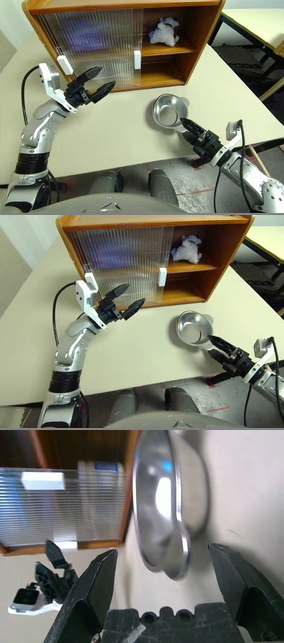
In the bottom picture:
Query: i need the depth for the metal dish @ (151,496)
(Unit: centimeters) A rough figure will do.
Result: approximately 22 cm
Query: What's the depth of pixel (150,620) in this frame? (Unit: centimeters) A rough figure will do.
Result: approximately 6 cm
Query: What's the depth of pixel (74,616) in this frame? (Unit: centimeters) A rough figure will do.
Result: approximately 6 cm
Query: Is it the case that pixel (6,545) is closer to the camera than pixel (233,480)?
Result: no
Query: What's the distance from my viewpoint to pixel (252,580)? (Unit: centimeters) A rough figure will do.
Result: approximately 7 cm
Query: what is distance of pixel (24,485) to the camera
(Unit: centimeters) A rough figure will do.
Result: approximately 30 cm
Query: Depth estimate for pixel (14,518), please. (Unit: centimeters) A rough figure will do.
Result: approximately 36 cm
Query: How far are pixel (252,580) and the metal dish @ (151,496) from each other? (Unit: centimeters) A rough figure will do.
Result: approximately 17 cm
